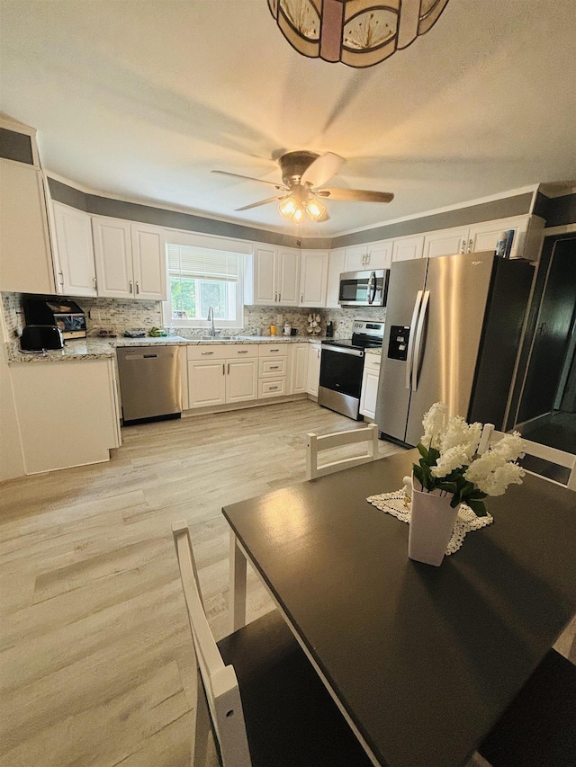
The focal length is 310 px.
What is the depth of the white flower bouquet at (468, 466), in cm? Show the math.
Edges: (418, 443), (520, 483)
True size ≈ 26.5 cm
Size in pixels = √((520 - 418)² + (483 - 443)²) = 110 px
Distance = focal length × true size / size in pixels = 310 × 26.5 / 110 = 74.7 cm
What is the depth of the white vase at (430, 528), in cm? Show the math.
Edges: (437, 489), (431, 566)
True size ≈ 19.7 cm
Size in pixels = √((437 - 431)² + (566 - 489)²) = 77 px
Distance = focal length × true size / size in pixels = 310 × 19.7 / 77 = 79.3 cm
